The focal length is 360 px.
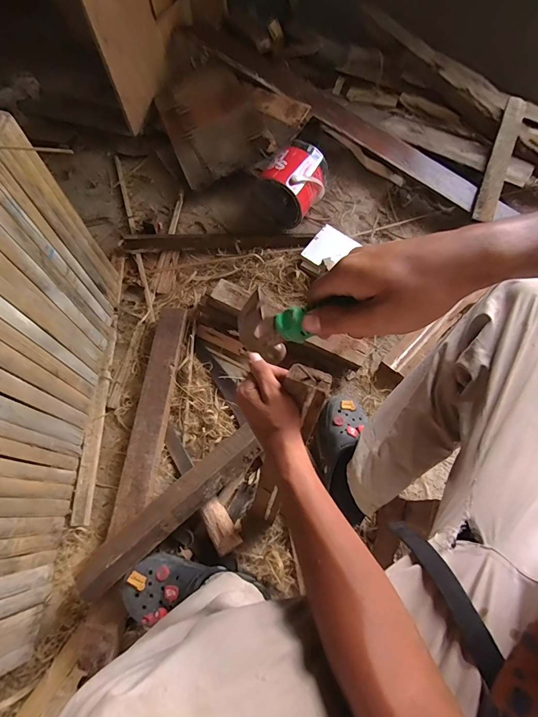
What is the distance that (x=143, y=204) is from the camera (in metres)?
1.070

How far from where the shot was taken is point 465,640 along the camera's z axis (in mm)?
320

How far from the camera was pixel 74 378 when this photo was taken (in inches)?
28.39

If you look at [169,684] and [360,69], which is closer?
[169,684]

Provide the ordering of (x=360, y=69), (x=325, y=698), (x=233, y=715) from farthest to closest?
(x=360, y=69) > (x=325, y=698) > (x=233, y=715)

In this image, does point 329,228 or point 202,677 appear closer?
point 202,677

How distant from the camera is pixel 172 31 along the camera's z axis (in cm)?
119.9

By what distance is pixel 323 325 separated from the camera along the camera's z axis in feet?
0.915

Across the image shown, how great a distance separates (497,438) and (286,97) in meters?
1.122

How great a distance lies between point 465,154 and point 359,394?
0.770 meters

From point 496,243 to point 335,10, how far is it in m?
1.487

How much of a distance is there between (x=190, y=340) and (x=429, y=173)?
806mm

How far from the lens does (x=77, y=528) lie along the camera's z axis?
68.2 cm

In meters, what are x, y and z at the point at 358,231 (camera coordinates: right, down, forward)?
(0.247, -0.350, 0.997)

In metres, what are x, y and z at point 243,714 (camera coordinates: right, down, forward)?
(-0.018, 0.246, 0.250)

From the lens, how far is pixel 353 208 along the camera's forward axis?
1.028 meters

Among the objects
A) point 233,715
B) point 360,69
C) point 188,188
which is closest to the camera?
point 233,715

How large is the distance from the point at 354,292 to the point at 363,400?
1.950 ft

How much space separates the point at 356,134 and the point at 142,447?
1.027 m

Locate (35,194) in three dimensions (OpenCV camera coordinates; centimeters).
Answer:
(-38.3, -26.9, 59.3)

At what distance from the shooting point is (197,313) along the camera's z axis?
883 mm

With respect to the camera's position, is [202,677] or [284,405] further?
[284,405]

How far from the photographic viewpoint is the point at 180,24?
1.205 metres
